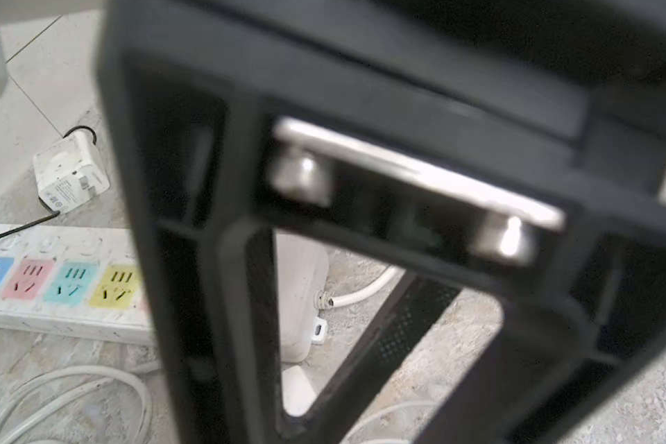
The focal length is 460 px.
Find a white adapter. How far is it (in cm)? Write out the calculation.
Position in the image: (70, 167)
Edge pixels: (55, 143), (85, 202)
Size in the image = √((85 - 55)² + (202 - 143)²) = 66 px
Physical size ≈ 6.1 cm
Distance from the camera = focal length × physical size / size in the image = 460 × 6.1 / 66 = 42.5 cm
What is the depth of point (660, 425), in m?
0.25
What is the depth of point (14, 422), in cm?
33.3
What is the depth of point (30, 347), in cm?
36.7
